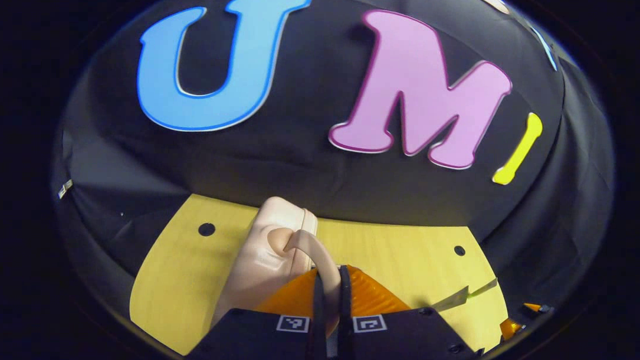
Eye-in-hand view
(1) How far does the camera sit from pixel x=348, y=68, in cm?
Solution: 23.6 centimetres
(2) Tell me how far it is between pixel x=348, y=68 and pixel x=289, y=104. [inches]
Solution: 4.4 inches
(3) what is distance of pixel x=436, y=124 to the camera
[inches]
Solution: 11.5 inches
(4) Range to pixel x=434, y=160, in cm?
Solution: 34.9 centimetres
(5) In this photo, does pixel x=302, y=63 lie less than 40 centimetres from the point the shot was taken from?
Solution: Yes
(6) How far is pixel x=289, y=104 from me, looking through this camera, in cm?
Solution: 27.9 centimetres
